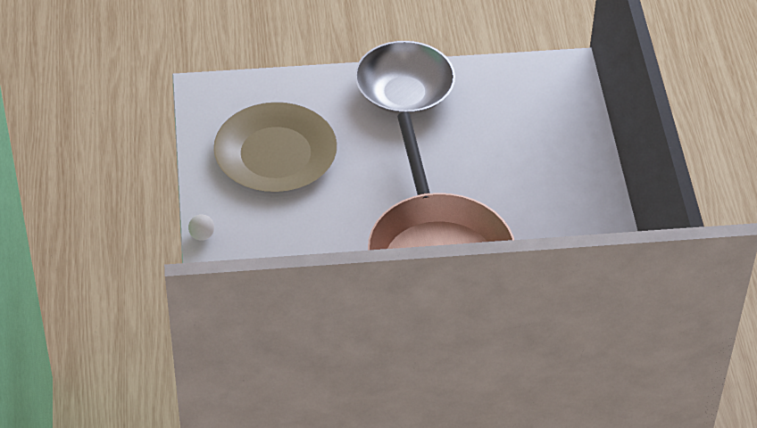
| the plate at (275, 146) width, estimated (m) | 0.21 |
| the bowl at (404, 77) real width (m) | 0.17 |
| the ball depth (m) | 3.23 |
